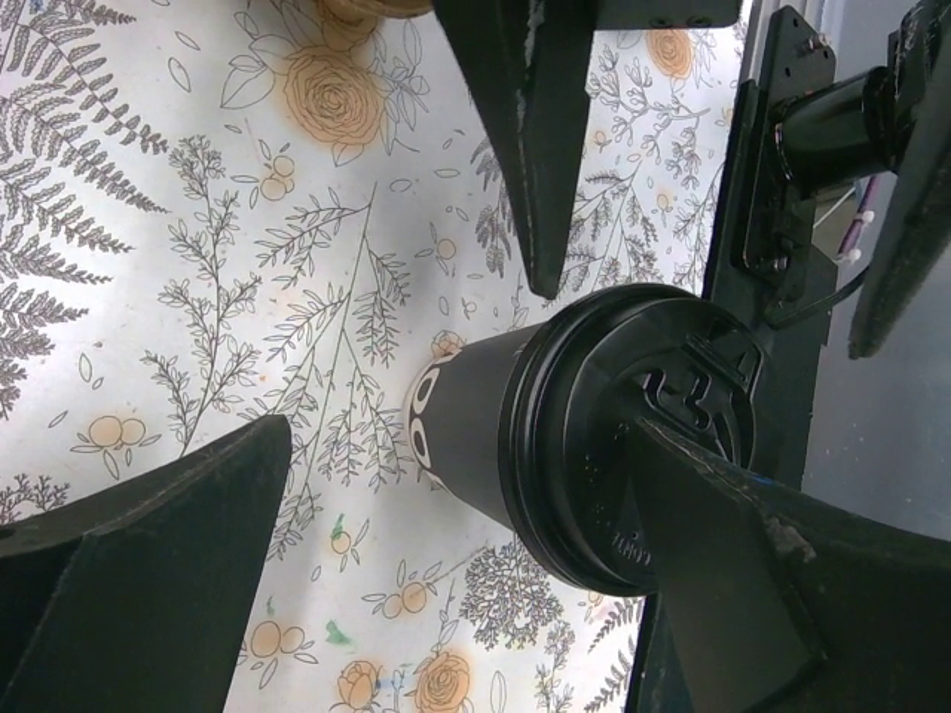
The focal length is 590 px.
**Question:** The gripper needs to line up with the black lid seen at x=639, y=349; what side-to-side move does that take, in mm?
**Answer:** Approximately 46 millimetres right.

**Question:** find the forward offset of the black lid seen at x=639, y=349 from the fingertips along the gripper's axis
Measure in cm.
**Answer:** About 1.6 centimetres.

